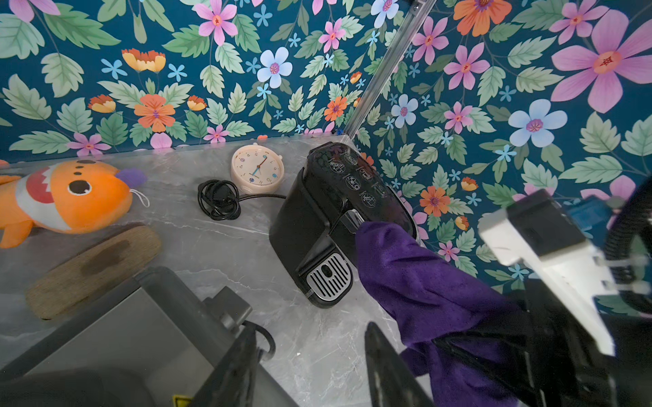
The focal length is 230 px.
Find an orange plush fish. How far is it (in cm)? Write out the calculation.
Pixel: (70, 197)
Edges: (55, 165), (68, 233)
Size in pixels = √((68 - 55)² + (233 - 165)²) = 69 px
True size ≈ 9.5 cm
Depth = focal length × true size / size in pixels = 230 × 9.5 / 69 = 31.7 cm
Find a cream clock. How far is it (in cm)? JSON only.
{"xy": [258, 169], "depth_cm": 54.6}
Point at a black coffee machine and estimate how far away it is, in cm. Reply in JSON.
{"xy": [328, 197], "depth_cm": 32.1}
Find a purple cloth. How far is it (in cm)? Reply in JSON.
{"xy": [423, 282], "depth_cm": 20.3}
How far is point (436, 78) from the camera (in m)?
0.594
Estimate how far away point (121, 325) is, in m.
0.131
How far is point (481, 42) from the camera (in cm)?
50.4
